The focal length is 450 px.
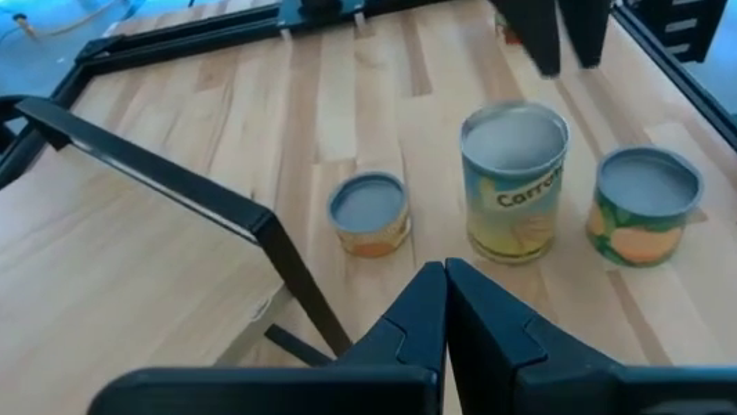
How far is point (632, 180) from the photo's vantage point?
28.9 cm

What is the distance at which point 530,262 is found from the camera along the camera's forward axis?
32.3cm

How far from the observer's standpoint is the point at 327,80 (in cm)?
54.5

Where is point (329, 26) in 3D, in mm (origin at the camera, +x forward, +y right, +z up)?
(637, -54, 257)

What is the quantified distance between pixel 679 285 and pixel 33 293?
36.3 centimetres

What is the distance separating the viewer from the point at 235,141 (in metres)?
0.501

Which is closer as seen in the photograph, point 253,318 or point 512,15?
point 253,318

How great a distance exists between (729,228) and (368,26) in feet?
1.591

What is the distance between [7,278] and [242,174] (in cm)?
25.8

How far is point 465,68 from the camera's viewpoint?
0.502 m

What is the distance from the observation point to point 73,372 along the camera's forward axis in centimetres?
17.1

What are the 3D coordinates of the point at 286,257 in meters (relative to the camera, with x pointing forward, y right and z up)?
(0.170, -0.030, -0.019)

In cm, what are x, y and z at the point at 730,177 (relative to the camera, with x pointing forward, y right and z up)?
(32.9, 28.4, 2.3)

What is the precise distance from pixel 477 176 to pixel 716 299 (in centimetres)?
17.7

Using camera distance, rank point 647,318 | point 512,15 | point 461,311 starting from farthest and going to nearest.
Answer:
point 647,318 > point 512,15 > point 461,311

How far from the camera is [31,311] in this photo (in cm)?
19.7

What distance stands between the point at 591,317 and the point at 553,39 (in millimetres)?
179

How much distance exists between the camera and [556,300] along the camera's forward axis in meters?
0.299

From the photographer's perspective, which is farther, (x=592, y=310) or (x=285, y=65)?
(x=285, y=65)

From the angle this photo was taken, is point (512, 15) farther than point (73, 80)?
No

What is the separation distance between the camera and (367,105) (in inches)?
19.50

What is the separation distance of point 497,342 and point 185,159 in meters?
0.491

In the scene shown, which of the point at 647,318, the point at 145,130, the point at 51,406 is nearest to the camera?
the point at 51,406
